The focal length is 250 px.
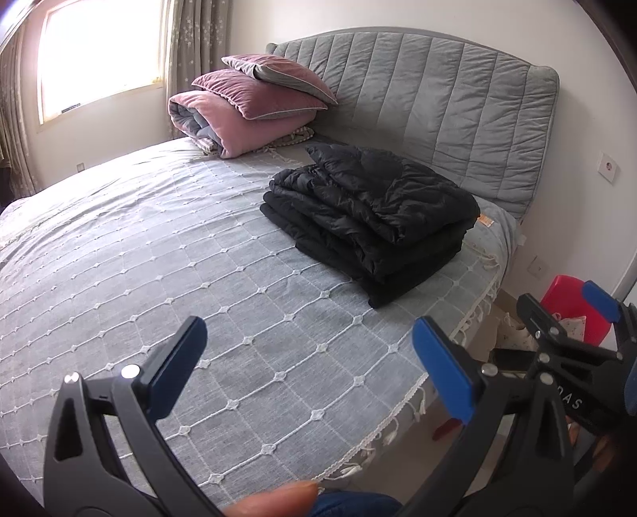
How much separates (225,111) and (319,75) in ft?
2.023

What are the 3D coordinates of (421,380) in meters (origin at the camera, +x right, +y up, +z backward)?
(0.146, -0.170, -0.270)

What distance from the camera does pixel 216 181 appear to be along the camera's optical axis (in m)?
0.752

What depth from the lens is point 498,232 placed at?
60.3 centimetres

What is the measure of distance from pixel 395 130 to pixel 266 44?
5.049ft

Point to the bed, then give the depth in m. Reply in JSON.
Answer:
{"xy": [139, 255], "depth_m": 0.439}

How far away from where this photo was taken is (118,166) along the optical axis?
0.987 metres

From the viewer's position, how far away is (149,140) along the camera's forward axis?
202.0cm

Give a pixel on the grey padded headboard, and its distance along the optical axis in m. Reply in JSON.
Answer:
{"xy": [438, 100], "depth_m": 0.723}

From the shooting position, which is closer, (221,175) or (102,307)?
(102,307)

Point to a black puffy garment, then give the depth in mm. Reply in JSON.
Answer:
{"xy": [370, 217], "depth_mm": 318}

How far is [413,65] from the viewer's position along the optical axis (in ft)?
2.440

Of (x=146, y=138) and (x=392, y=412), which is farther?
(x=146, y=138)

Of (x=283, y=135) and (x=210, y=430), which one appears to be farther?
(x=283, y=135)

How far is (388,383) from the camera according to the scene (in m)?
0.270

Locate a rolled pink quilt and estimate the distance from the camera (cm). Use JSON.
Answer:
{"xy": [233, 132], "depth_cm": 87.0}

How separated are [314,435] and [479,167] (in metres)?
0.910

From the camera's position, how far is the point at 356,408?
242mm

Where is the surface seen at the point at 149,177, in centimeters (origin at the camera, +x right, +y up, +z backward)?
(-65.0, 30.3, -81.1)

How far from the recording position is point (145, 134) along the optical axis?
1950mm

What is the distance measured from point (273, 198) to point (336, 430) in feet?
1.473
